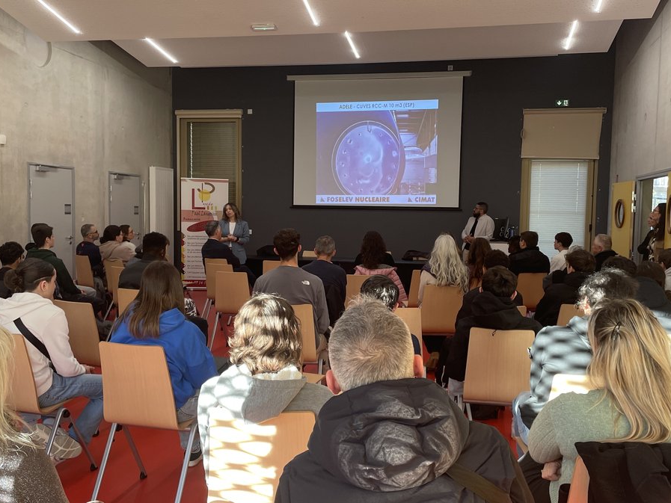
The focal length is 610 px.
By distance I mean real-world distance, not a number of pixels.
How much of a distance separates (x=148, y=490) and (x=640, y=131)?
7.84m

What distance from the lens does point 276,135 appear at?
1116 centimetres

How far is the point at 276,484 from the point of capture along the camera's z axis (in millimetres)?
1910

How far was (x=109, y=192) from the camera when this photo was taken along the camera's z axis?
981cm

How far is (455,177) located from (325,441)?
9627 millimetres

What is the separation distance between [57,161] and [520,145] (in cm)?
728

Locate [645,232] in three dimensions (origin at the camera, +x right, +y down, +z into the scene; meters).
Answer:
(4.18, -0.26, 8.12)

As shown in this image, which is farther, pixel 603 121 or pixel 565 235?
pixel 603 121

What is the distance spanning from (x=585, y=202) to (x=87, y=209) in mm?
8088

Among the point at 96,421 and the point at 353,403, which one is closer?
the point at 353,403

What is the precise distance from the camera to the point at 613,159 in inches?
389

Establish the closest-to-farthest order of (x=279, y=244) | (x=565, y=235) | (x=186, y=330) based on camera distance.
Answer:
(x=186, y=330)
(x=279, y=244)
(x=565, y=235)

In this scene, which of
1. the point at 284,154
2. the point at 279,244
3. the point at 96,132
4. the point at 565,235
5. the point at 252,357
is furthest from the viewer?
the point at 284,154

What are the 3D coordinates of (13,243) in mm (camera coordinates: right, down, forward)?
(-2796, -71, 5298)

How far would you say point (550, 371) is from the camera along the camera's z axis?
2.49 meters

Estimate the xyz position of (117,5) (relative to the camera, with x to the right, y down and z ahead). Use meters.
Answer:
(-2.29, -2.58, 6.38)

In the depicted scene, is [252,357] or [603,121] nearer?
[252,357]

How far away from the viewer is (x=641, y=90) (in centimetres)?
832

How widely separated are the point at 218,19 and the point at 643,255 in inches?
223

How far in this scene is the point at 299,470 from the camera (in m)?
1.23

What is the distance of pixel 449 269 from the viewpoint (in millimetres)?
4717

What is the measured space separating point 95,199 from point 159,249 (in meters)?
4.72

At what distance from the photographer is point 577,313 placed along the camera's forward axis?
392 cm
